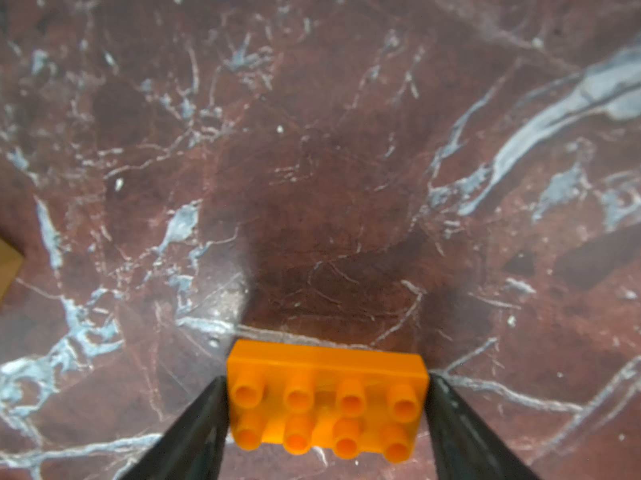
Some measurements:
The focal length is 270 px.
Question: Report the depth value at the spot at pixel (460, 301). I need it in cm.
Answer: 8.7 centimeters

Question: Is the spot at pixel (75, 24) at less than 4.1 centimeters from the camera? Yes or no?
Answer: no

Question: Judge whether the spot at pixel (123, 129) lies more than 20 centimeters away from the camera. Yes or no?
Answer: no

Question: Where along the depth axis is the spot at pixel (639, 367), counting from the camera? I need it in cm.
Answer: 9.0 centimeters

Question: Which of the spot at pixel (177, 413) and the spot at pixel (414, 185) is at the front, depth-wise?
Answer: the spot at pixel (414, 185)

